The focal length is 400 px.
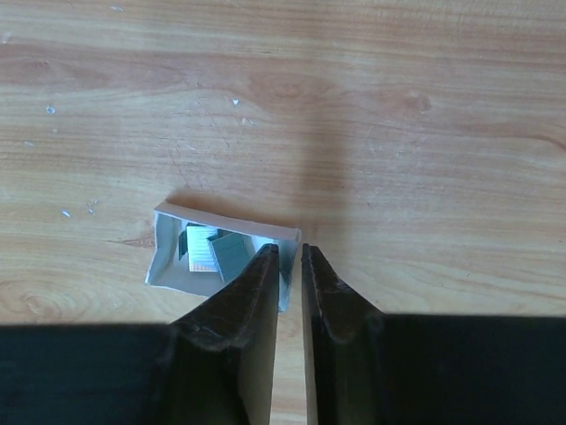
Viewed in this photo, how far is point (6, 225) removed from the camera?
16.4cm

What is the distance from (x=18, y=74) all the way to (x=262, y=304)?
12.6 centimetres

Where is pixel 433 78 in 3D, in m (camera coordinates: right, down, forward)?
(0.052, -0.046, 0.135)

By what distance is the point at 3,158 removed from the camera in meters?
0.155

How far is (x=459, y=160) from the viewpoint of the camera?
143mm

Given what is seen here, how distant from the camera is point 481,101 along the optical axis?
0.445ft

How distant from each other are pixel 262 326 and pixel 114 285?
100mm

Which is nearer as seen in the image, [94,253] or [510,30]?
[510,30]

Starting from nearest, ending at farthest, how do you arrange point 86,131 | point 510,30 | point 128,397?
point 128,397, point 510,30, point 86,131

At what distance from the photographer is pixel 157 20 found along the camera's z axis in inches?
5.32

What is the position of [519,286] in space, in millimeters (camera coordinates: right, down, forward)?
(94, 29, 157)

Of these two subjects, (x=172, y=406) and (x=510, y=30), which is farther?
(x=510, y=30)

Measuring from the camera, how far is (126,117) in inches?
5.76

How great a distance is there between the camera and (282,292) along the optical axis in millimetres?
158

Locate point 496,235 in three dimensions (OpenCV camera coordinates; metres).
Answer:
(0.082, 0.009, 0.151)

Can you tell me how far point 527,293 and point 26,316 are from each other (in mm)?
213

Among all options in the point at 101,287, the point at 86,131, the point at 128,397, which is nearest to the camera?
the point at 128,397

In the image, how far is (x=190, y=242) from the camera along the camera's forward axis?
0.156 m

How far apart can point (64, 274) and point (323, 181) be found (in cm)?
11.5

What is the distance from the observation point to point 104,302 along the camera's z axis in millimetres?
172

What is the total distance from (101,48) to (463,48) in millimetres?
124

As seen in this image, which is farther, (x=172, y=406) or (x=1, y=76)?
(x=1, y=76)

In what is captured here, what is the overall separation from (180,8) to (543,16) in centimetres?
11.9
